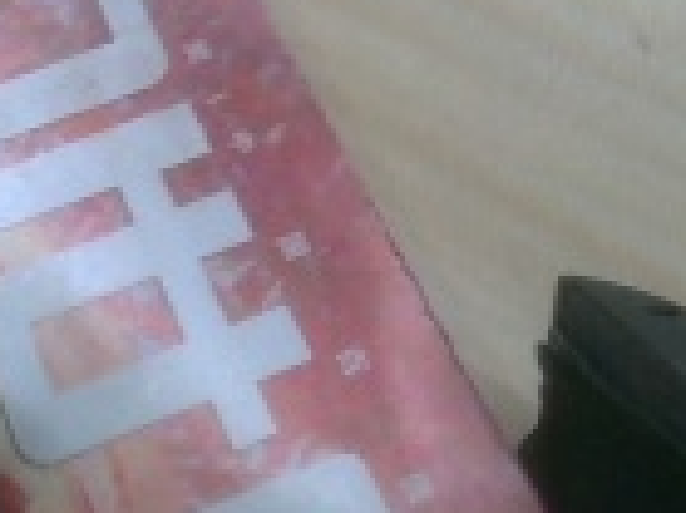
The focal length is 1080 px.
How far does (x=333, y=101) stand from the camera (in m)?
0.14

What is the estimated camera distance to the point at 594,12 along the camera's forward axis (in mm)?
146

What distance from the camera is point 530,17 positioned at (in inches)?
5.72

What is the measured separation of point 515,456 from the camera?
0.312 feet

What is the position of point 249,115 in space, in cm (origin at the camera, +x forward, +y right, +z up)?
(11.1, -1.0, 1.4)

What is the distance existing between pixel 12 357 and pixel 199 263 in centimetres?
2.0

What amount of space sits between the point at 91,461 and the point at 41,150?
0.03 m

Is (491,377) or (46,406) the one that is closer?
(46,406)

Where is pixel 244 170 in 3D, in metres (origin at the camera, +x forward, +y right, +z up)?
(0.107, -0.010, 0.009)

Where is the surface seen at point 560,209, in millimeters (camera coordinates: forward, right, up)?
(132, 25, 5)

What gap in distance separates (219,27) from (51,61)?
19 mm

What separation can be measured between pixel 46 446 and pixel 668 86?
0.09 metres

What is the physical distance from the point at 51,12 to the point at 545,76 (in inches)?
2.45

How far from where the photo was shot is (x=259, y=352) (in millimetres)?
97

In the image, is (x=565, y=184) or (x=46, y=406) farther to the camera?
(x=565, y=184)

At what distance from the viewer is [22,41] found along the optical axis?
11.5cm

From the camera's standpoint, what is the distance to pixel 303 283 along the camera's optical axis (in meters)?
0.10

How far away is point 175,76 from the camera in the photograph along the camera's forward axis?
11.4 centimetres

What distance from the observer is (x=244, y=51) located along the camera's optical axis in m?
0.12
